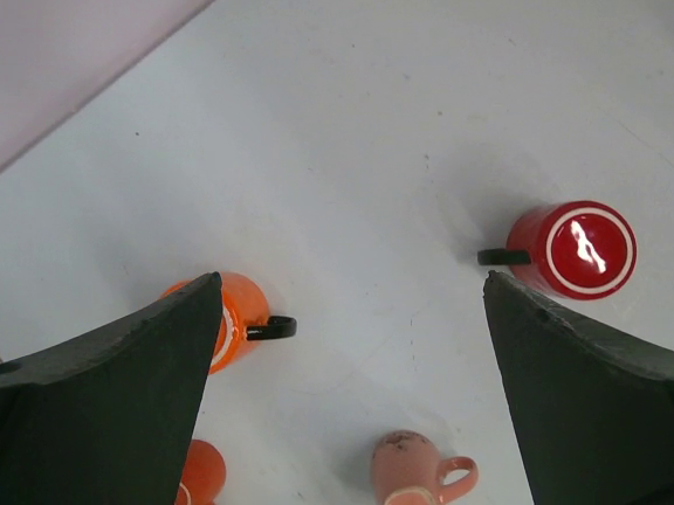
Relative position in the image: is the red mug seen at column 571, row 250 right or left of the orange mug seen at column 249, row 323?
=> Right.
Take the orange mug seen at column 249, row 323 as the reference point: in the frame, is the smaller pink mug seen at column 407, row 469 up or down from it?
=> Down.
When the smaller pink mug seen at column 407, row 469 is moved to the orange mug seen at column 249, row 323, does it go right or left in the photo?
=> Left.
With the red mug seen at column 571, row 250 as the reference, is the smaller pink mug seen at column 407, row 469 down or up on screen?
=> Down.
